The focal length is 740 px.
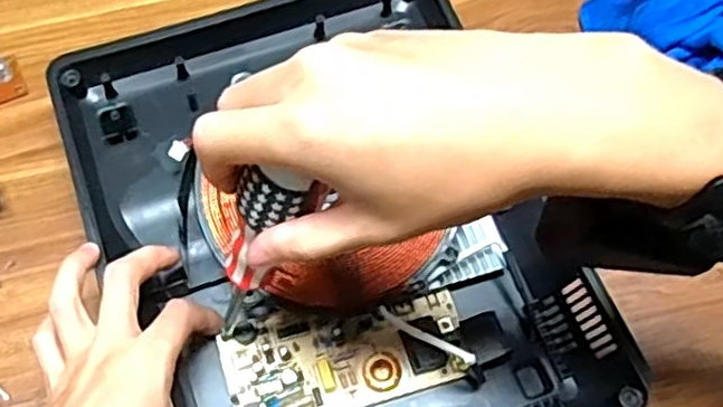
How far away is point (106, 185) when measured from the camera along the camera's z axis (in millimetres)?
473

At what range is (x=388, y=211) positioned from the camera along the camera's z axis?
0.872 ft

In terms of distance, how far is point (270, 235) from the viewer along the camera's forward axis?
29.2 cm

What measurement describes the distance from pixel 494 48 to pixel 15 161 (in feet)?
1.260

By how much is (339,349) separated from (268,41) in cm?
22.4

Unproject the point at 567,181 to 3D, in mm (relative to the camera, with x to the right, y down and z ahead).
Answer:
(67, -7, 252)

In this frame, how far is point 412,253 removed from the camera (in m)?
0.441

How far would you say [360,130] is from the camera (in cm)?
24.8

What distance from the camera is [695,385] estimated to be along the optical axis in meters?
0.468

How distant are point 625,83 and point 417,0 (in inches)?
12.31

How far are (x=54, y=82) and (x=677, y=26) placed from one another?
0.409 meters

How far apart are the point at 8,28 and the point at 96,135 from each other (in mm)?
147

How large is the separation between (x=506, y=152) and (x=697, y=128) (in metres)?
0.062

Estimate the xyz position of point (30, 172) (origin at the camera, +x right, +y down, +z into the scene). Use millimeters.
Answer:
(-234, -21, 509)

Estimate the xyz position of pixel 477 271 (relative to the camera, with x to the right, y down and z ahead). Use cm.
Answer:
(6.9, 4.2, 45.3)

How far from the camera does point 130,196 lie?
0.473 meters

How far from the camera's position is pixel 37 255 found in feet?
1.591

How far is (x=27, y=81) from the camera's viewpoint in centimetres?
54.3
